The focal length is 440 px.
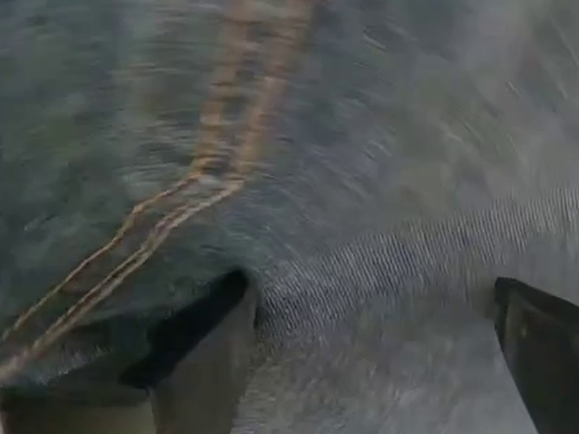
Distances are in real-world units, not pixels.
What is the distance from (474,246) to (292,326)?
49mm

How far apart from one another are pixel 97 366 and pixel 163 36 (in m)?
0.061

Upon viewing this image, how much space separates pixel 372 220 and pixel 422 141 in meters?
0.022

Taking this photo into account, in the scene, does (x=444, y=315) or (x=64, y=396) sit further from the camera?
(x=444, y=315)

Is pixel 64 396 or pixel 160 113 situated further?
pixel 160 113

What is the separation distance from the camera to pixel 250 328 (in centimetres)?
9.5

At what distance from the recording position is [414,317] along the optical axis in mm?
109

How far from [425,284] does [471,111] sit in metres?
0.043

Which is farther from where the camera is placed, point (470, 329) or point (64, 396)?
point (470, 329)

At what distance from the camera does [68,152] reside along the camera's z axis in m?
0.093

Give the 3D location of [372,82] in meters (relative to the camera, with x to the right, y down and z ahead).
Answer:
(0.018, -0.029, 0.094)

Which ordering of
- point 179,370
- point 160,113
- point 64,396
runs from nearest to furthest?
point 64,396
point 179,370
point 160,113

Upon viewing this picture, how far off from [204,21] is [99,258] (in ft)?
0.175

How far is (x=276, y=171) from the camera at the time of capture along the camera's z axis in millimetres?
97

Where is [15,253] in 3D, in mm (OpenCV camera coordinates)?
(-56, 7, 96)

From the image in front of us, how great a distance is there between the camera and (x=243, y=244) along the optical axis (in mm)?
100

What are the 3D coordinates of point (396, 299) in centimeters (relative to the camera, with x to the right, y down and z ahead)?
(2.7, 2.0, 10.7)

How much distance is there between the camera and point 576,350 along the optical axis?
7.0 cm

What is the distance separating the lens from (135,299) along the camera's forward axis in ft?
0.327

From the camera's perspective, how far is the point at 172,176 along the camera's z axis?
96 millimetres

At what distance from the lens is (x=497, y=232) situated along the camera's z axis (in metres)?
0.107

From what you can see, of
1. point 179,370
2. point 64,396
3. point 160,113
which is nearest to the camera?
point 64,396
